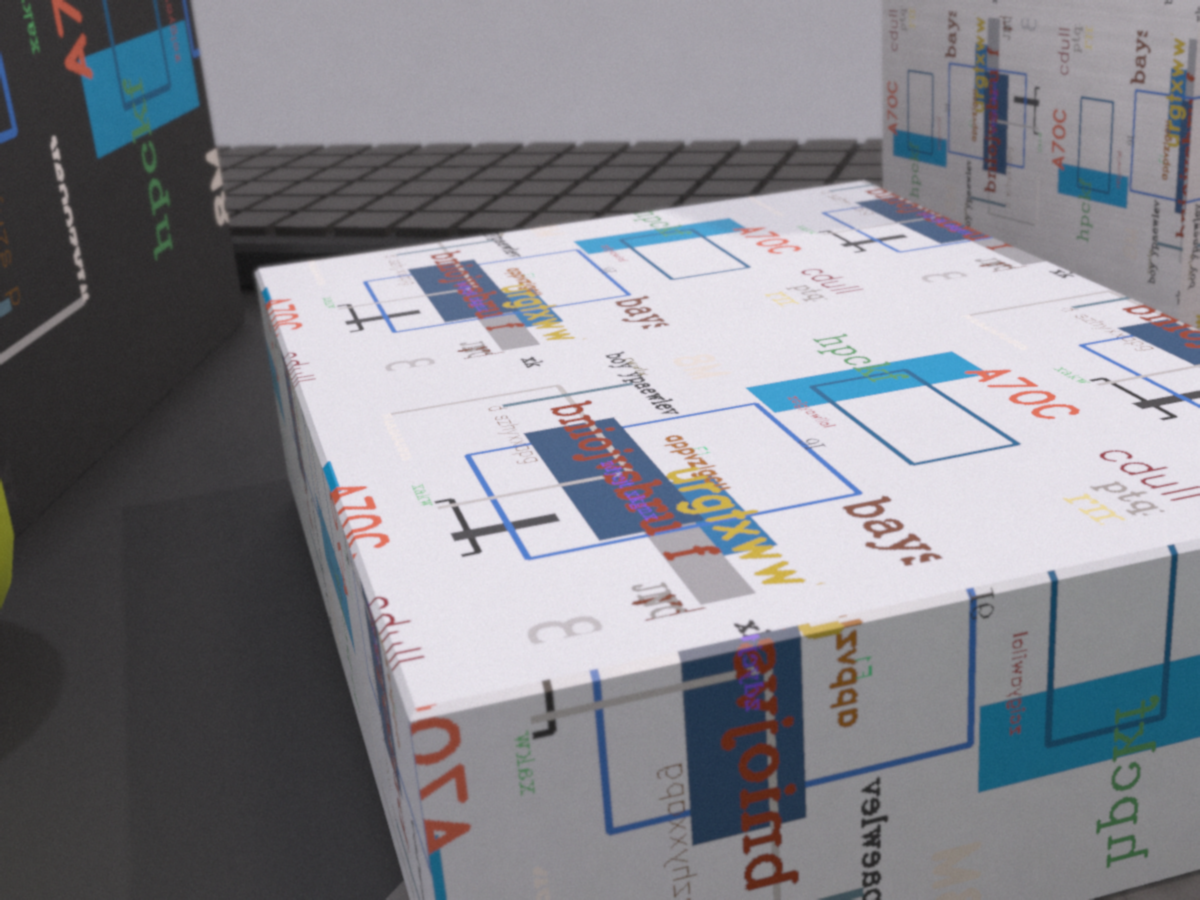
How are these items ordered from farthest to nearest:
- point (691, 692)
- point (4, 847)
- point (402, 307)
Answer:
point (402, 307) > point (4, 847) > point (691, 692)

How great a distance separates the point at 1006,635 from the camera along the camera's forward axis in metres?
0.159

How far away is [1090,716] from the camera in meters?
0.166

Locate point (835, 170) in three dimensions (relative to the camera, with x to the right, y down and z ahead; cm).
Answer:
(7.0, -8.3, 46.3)

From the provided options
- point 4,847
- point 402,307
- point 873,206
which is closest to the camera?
point 4,847

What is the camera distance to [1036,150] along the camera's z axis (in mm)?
322

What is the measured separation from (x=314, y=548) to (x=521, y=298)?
2.13 inches

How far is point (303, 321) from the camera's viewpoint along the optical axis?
0.849 ft

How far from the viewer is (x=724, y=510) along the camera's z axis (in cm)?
17.8

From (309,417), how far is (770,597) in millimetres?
85

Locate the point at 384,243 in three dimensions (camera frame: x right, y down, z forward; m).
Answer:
(-0.060, -0.057, 0.431)

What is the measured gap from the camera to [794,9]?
2.423ft

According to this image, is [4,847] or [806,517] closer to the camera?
[806,517]

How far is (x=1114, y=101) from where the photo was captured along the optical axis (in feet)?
0.986

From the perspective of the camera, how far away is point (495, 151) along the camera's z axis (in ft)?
1.712

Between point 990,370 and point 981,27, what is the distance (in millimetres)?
141

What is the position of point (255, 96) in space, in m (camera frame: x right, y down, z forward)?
(-0.186, -0.191, 0.842)

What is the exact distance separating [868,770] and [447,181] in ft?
1.166

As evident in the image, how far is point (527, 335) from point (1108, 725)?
11.1 cm

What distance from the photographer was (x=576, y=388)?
219 millimetres

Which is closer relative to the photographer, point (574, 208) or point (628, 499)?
point (628, 499)

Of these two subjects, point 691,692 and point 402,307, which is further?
point 402,307

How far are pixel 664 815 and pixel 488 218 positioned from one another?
0.988 ft
